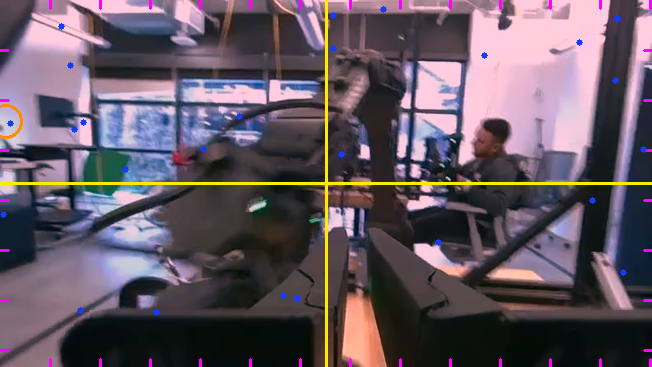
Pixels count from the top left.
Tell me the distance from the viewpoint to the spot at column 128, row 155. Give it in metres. 4.32 m.
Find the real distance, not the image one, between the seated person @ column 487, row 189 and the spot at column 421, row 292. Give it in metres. 2.19 m.
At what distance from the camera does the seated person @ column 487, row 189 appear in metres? 2.03 m.
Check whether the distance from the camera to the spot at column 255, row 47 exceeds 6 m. No.
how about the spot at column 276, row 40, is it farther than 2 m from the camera Yes.
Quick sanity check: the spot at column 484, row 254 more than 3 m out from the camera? No.
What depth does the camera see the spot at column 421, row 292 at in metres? 0.06 m.
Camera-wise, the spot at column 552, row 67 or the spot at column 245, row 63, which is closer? The spot at column 552, row 67.
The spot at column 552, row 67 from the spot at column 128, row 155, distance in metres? 5.23 m.
